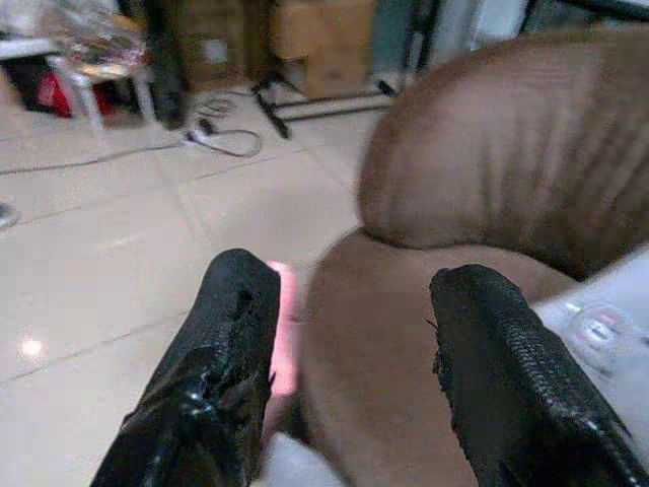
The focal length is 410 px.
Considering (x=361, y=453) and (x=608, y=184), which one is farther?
(x=608, y=184)

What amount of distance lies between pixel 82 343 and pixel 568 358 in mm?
1131

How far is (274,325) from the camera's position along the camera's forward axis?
0.284 ft

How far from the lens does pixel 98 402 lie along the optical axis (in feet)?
2.909

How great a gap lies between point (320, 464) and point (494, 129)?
54.8cm

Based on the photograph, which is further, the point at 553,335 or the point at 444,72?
the point at 444,72

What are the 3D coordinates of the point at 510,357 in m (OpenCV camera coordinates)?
(0.029, 0.019, 0.066)

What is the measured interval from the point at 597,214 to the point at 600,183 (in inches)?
1.98

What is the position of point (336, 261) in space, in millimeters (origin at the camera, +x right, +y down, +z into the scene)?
(16, 36, 722)

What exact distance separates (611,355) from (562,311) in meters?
0.074

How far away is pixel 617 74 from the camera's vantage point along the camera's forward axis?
0.626 meters

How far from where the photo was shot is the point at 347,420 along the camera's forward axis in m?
0.524

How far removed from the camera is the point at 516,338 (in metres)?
0.068

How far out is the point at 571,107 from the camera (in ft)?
2.114

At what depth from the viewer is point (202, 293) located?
0.078 m

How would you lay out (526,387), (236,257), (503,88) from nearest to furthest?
1. (526,387)
2. (236,257)
3. (503,88)

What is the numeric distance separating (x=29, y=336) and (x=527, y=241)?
113.0cm

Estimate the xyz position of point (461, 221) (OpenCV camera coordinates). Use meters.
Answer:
(0.239, -0.034, 0.728)

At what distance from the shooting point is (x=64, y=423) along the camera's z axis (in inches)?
33.61

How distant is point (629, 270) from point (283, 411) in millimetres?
510

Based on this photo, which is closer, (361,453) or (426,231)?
(361,453)

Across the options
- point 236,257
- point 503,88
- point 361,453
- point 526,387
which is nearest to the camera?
point 526,387

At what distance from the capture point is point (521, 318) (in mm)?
72
